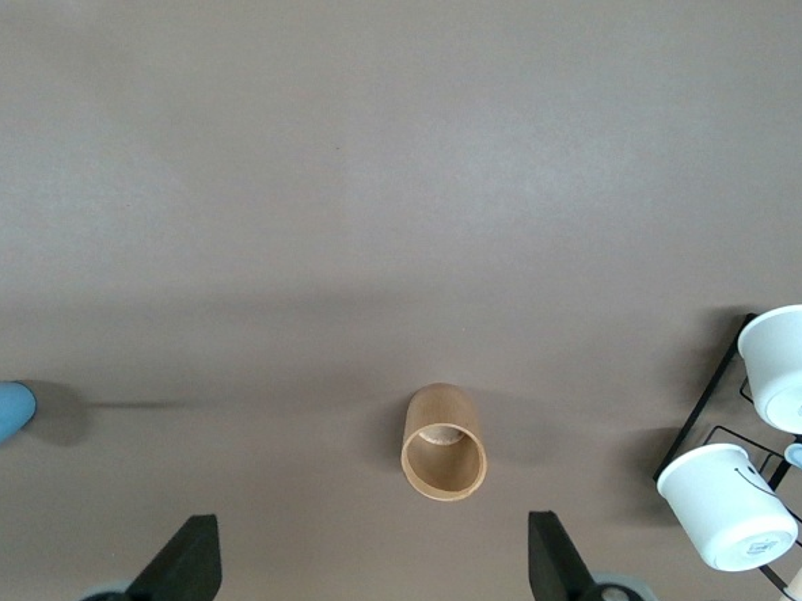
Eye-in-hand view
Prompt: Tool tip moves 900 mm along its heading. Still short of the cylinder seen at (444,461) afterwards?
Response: No

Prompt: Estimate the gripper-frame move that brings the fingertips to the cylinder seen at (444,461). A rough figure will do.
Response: 52 mm right, then 134 mm down, then 399 mm forward

